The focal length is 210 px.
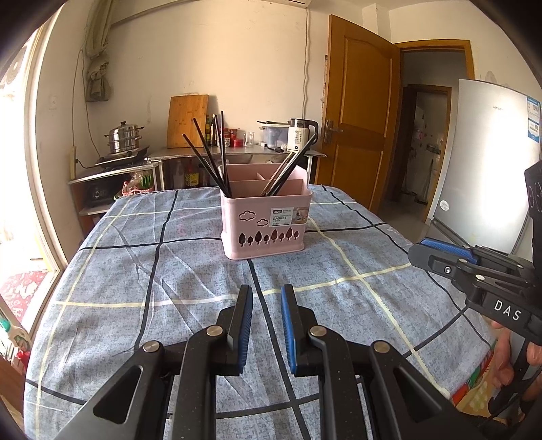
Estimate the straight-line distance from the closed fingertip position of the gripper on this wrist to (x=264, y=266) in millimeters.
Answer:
205

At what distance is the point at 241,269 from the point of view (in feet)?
1.069

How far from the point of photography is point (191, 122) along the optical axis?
4.447 ft

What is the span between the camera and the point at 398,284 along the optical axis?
0.307m

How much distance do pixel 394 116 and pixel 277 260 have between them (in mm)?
1899

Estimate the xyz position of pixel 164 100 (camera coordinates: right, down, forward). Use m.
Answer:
(-0.826, -1.090, 1.243)

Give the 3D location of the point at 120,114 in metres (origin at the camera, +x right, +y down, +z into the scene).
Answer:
(-1.214, -1.005, 1.164)

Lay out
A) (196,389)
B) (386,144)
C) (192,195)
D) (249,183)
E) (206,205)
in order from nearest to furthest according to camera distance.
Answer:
(196,389)
(249,183)
(206,205)
(192,195)
(386,144)

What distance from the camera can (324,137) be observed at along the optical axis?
1397mm

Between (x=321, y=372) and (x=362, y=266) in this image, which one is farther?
(x=362, y=266)

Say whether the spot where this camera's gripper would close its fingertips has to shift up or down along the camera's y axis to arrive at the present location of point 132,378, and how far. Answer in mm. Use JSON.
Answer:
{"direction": "down", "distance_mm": 17}

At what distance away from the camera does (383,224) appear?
1.614 feet

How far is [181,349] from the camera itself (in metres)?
0.070

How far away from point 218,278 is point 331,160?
1.496m

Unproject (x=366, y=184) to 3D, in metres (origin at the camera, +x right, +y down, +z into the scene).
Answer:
(0.895, -0.477, 1.718)

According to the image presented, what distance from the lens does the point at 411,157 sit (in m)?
2.700

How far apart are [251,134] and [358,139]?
2.857 feet

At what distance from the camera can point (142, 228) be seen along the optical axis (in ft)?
1.329

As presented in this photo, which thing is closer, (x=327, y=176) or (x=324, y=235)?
(x=324, y=235)

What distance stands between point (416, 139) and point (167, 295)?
12.782 feet

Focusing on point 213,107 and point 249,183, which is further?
point 213,107

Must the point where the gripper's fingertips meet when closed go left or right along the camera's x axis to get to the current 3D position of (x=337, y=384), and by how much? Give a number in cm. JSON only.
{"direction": "right", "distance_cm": 2.2}

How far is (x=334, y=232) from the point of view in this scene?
44.9 centimetres

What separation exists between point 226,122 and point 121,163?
34.83 inches

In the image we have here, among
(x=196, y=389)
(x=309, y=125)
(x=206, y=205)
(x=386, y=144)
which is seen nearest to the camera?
(x=196, y=389)

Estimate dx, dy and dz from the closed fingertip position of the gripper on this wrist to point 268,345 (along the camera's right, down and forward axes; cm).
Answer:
(0.0, 9.0, 8.6)

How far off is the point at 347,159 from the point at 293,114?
23.91 inches
